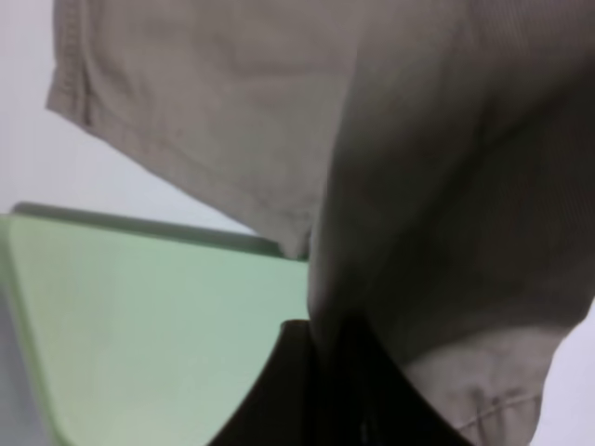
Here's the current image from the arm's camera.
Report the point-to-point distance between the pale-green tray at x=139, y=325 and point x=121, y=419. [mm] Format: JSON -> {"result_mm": 122}
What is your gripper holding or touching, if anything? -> A piece of fabric
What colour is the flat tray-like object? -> It is pale green.
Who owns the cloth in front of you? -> Can't tell from the photo
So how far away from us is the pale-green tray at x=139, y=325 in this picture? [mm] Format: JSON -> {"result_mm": 481}
